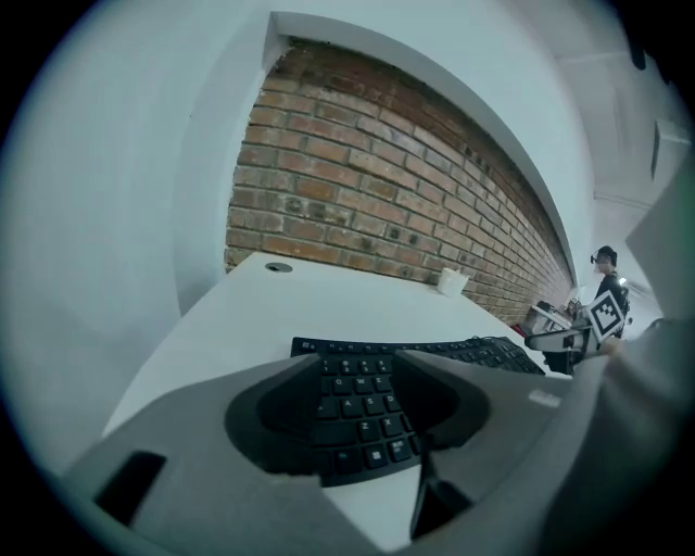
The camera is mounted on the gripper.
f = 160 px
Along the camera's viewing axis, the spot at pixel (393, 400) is 11.9 cm out.
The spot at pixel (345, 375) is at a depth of 13.5 cm.
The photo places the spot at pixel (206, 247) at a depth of 33.6 cm.
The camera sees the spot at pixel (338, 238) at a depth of 48.6 cm.
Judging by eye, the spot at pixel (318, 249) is 48.6 cm from the camera.
